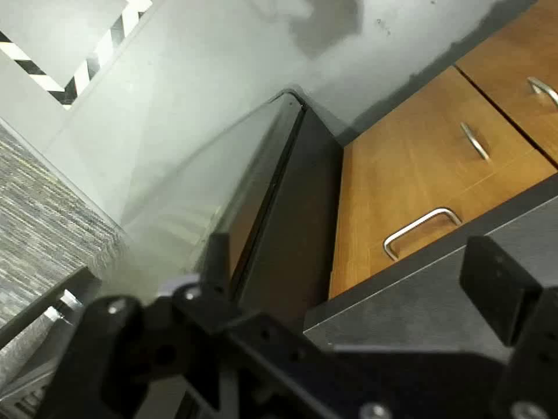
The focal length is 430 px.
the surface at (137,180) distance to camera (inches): 61.6
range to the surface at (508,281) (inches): 5.2
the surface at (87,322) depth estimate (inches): 3.9
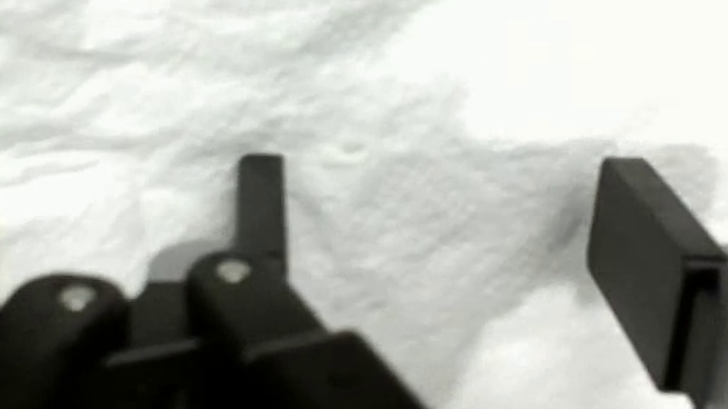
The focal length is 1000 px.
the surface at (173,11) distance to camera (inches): 5.8
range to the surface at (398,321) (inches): 7.0
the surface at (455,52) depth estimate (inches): 6.4
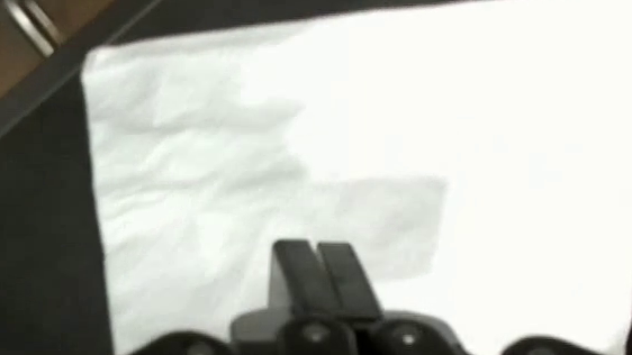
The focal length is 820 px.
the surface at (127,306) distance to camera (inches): 8.1
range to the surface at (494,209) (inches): 9.0
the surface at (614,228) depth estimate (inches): 9.6
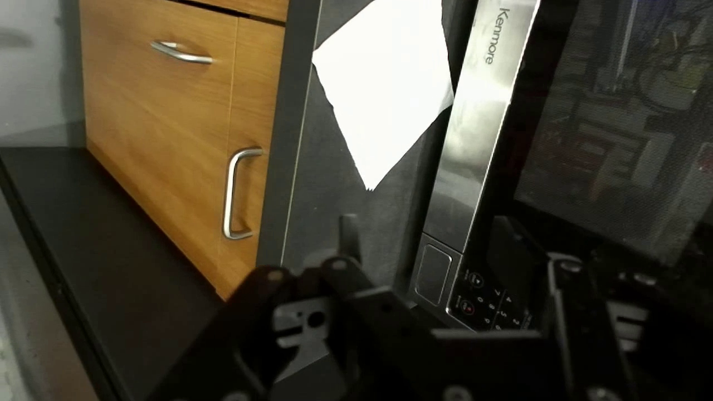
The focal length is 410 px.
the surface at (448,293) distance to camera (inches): 18.9
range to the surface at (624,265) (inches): 13.5
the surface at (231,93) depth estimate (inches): 17.0
